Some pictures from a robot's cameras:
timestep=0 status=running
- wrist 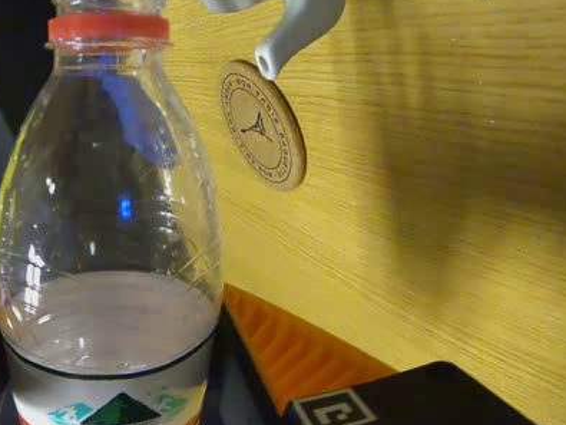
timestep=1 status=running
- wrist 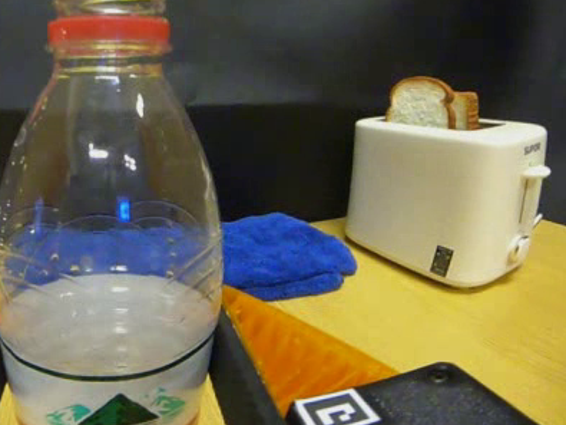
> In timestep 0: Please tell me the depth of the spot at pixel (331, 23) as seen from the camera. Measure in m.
Approx. 0.138 m
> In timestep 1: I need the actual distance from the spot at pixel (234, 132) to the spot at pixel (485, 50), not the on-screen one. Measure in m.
Approx. 0.377 m
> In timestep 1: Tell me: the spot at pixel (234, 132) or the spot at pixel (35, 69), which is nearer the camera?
The spot at pixel (35, 69)
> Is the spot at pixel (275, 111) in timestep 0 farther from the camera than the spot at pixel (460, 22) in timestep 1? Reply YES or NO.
NO
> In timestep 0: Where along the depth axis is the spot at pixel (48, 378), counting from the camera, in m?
Approx. 0.091 m
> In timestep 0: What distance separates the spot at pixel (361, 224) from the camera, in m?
Approx. 0.259 m
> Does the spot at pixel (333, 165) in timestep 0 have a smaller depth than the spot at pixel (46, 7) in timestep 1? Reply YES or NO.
YES
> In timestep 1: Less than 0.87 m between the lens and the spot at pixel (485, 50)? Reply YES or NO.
YES
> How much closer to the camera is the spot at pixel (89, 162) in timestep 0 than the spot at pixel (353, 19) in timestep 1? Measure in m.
0.399 m
